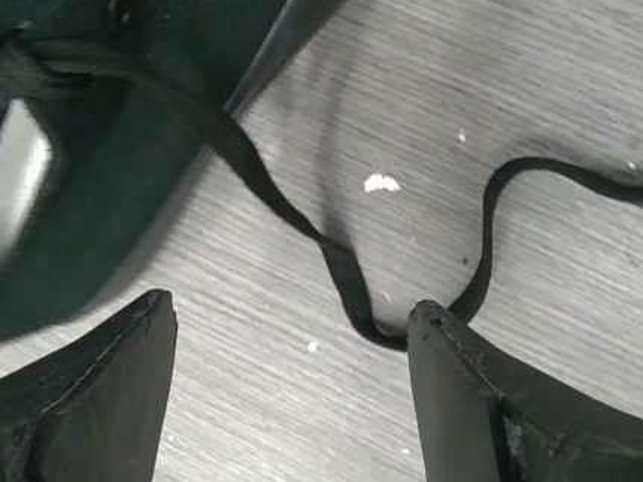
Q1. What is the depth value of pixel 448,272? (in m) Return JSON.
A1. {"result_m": 0.198}

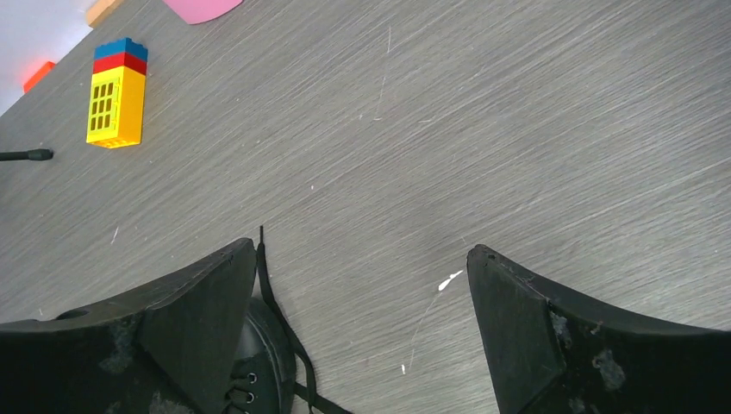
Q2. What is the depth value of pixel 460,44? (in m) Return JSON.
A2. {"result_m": 0.342}

